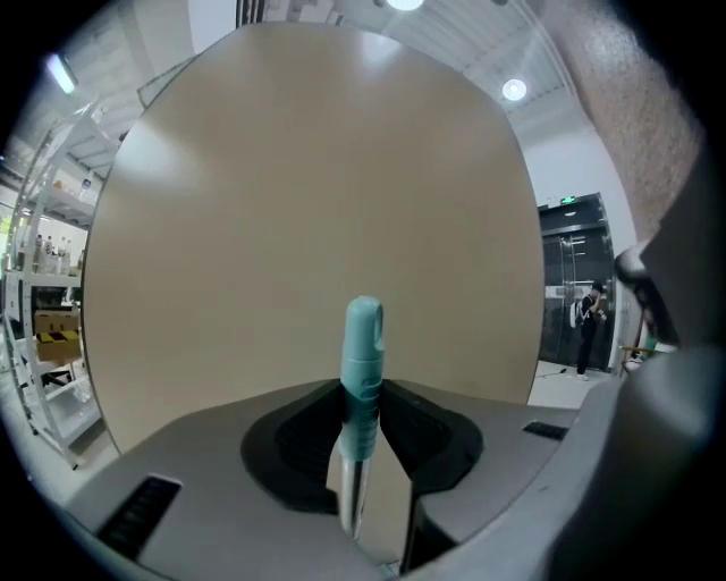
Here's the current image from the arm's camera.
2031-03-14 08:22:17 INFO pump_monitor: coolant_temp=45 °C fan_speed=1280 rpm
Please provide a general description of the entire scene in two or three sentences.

A gripper with black fingertips holds a teal object with a metallic shaft in front of a large, plain beige surface. White shelving holding various items stands on the left, while a person in dark clothing stands near dark doors on the right. Bright lights are visible on the ceiling.

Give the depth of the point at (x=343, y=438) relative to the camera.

Roughly 0.096 metres

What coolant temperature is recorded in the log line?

The recorded coolant temperature is 45 °C.

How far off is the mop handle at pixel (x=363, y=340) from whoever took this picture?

Roughly 0.086 metres

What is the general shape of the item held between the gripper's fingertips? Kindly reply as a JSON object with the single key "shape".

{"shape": "elongated cylinder"}

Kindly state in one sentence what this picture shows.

The picture is a wide-angle view of a gripper grasping a teal item with a metal shaft before a broad beige surface in an indoor space.

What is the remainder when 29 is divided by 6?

The remainder is five.

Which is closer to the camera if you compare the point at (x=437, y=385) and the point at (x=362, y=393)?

The point at (x=362, y=393)

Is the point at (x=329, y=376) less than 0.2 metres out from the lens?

Yes

